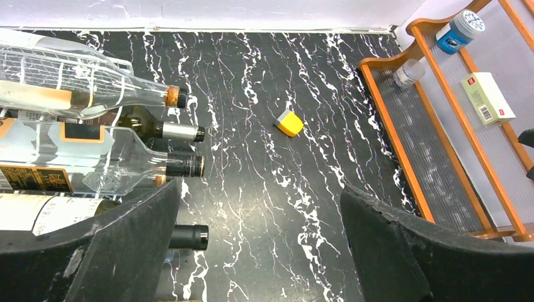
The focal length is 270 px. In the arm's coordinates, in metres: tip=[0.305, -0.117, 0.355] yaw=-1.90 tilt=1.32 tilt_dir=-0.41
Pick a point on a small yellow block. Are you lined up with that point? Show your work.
Small yellow block: at (290, 123)
Where the gripper would land if lowered vertically: (206, 232)
Gap right in the image ≈ 0.173 m
Gap up in the image ≈ 0.251 m
Image right, in the arm's axes = (cos(yaw), sin(yaw)) = (cos(-1.90), sin(-1.90)) = (-0.323, -0.946)
Image up, in the arm's axes = (-sin(yaw), cos(yaw)) = (0.946, -0.323)
Move = gap right × image right + gap up × image up = 0.173 × (-0.323, -0.946) + 0.251 × (0.946, -0.323) = (0.182, -0.245) m
Target = tip + move = (0.305, -0.117) + (0.182, -0.245) = (0.487, -0.362) m
Length of the move = √(0.182² + (-0.245)²) = 0.305 m
Lined up (within 0.02 m)? 0.305 ≥ 0.02, so no
